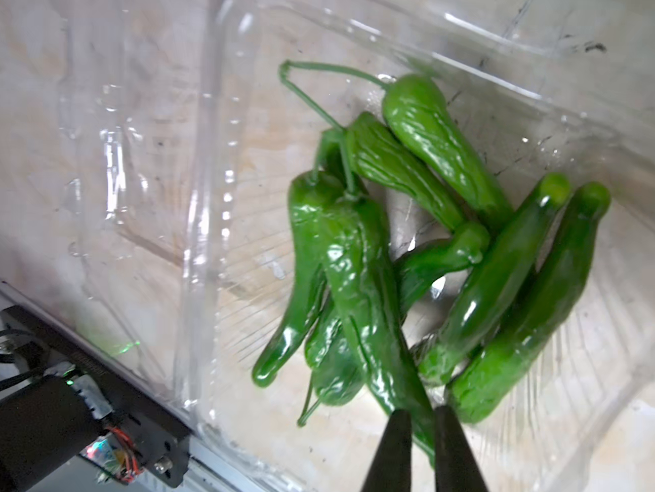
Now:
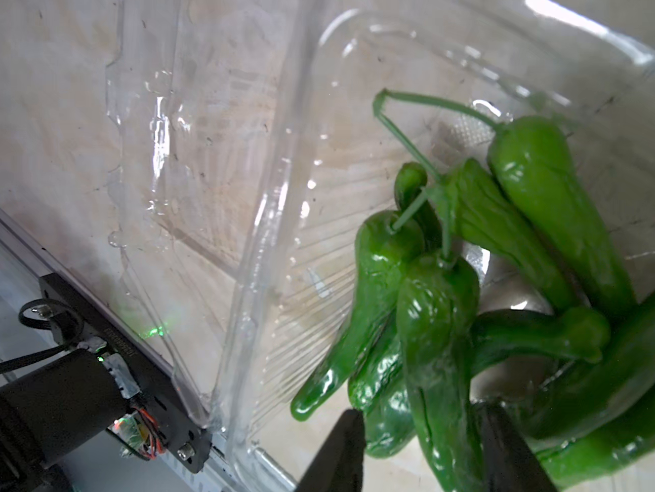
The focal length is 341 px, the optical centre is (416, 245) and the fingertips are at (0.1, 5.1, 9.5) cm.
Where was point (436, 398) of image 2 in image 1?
[366, 324]
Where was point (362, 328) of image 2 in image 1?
[306, 284]
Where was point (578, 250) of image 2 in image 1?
[461, 179]
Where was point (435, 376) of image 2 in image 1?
[360, 299]
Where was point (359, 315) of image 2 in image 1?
[300, 270]
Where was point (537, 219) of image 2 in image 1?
[425, 156]
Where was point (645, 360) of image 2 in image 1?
[519, 257]
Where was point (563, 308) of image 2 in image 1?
[456, 227]
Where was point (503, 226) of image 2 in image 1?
[397, 163]
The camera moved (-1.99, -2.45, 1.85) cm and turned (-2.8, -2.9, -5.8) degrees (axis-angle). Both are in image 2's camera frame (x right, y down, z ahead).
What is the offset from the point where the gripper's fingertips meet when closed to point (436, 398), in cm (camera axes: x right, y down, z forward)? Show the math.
In image 1: (366, 324)
Lens distortion: small
With the camera's turn undone = (366, 324) rotated by (2.8, 2.9, 5.8) degrees = (377, 302)
Shift in y = 302 - 398 = -96 px
Pixels from centre = 302 - 245 = 57 px
Depth = (focal length * move down - pixels from centre * move ahead) / shift = (341 * (-2.45) - 57 * 1.85) / (-96) = (-835.45 - 105.45) / (-96) = -940.9 / (-96) = 9.8 cm
Right of the camera: about 0.6 cm
Down from the camera: about 4.1 cm
From the fingertips = (right, down, depth) - fingertips = (0.6, 4.1, 9.8) - (0.1, 5.1, 9.5) = (0.5, -1.0, 0.3) cm
Would the fingertips close on that exact spot? maybe
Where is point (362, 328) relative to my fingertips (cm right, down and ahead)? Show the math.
In image 1: (306, 284)
Lens distortion: small
With the camera's turn undone = (306, 284) rotated by (2.8, 2.9, 5.8) degrees = (323, 257)
Shift in y = 257 - 328 = -71 px
Pixels from centre = 257 - 245 = 12 px
Depth = (focal length * move down - pixels from centre * move ahead) / shift = (341 * (-2.45) - 12 * 1.85) / (-71) = (-835.45 - 22.2) / (-71) = -857.65 / (-71) = 12.1 cm
Right of the camera = (x - centre x) * depth / focal length = (362 - 416) * 12.1 / 341 = -1.9 cm
Down from the camera = (y - centre y) * depth / focal length = (328 - 245) * 12.1 / 341 = 2.9 cm
From the fingertips = (right, down, depth) - fingertips = (-1.9, 2.9, 12.1) - (0.1, 5.1, 9.5) = (-2.0, -2.2, 2.6) cm
Would the fingertips close on that exact spot? no
